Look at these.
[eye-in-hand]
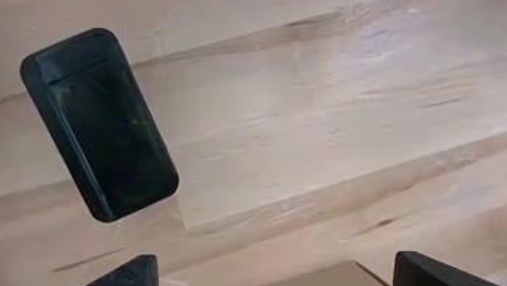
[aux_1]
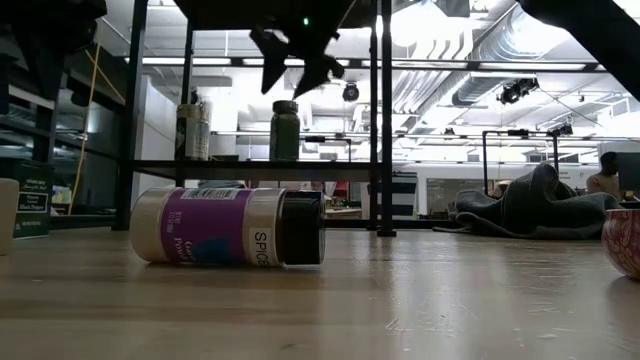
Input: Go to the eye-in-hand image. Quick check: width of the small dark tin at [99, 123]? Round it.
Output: 3 cm
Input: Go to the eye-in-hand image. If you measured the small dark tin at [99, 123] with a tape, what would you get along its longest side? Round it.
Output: 6 cm
